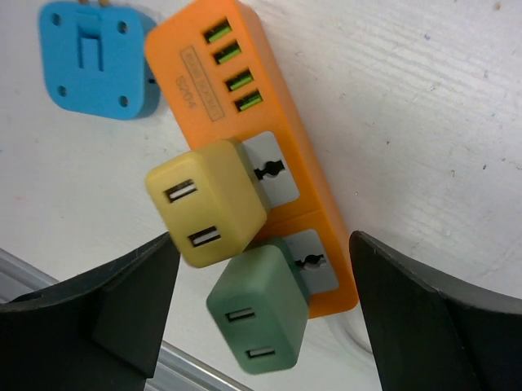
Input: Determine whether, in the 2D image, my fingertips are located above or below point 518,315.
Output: In the 2D image, the fingertips are above point 518,315.
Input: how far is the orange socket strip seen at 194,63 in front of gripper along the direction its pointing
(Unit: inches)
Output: That'd be 2.1in.
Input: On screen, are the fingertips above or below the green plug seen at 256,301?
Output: The fingertips appear above the green plug seen at 256,301 in the picture.
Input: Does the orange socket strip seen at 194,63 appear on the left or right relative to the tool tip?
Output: The answer is left.
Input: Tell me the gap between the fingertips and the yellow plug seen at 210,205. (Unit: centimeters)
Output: I'd put it at 4.7cm.
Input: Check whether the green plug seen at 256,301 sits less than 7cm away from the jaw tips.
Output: Yes.
